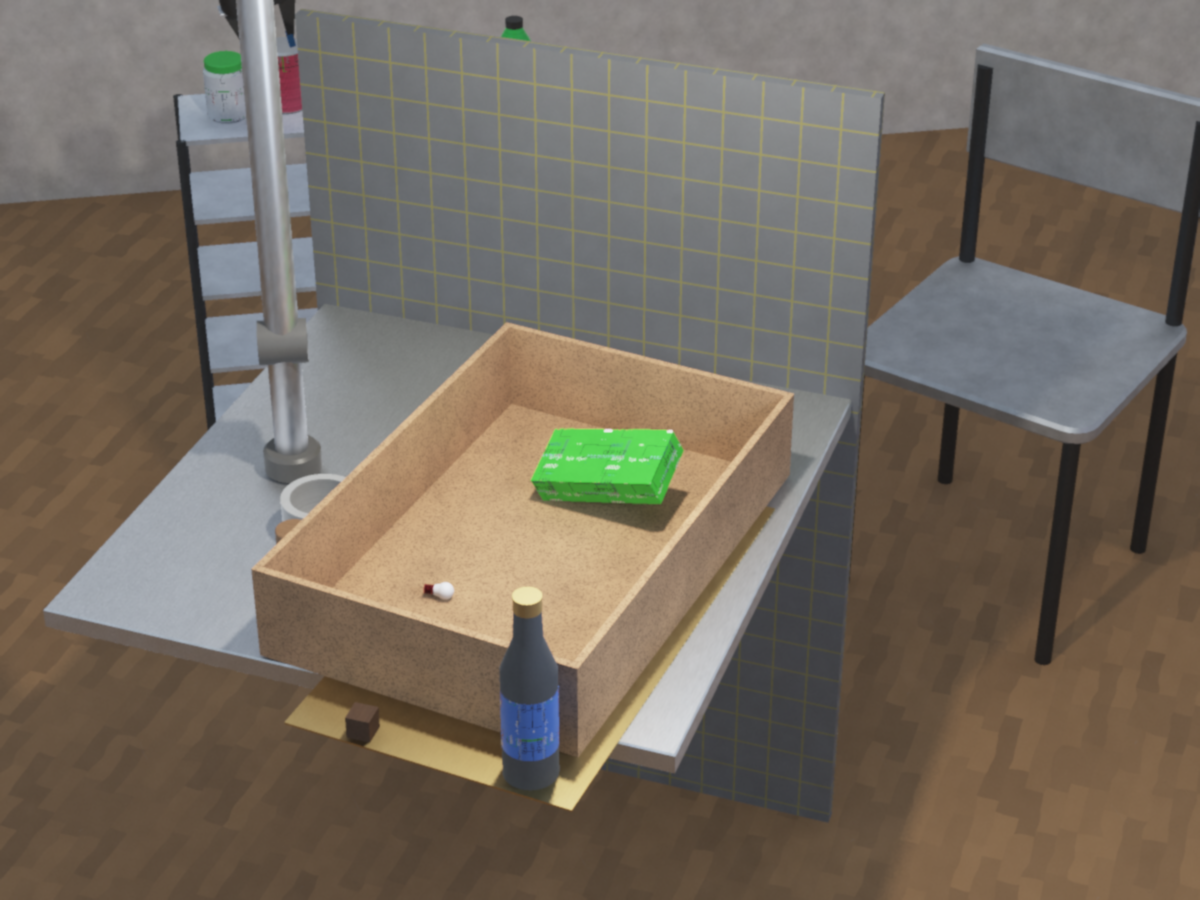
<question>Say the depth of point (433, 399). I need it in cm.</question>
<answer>In camera coordinates, point (433, 399) has a depth of 283 cm.</answer>
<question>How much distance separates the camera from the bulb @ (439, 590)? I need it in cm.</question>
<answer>The image puts the bulb @ (439, 590) at a depth of 267 cm.</answer>
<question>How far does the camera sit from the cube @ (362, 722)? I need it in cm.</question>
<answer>The range from the camera to the cube @ (362, 722) is 246 cm.</answer>
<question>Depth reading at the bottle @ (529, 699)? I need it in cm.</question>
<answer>The range from the camera to the bottle @ (529, 699) is 234 cm.</answer>
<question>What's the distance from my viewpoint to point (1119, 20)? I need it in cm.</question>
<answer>The scene depth at point (1119, 20) is 541 cm.</answer>
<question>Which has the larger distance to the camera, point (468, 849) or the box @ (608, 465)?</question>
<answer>Out of point (468, 849) and the box @ (608, 465), the one further from the camera is point (468, 849).</answer>
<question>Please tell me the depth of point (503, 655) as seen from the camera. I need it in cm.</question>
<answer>In camera coordinates, point (503, 655) has a depth of 243 cm.</answer>
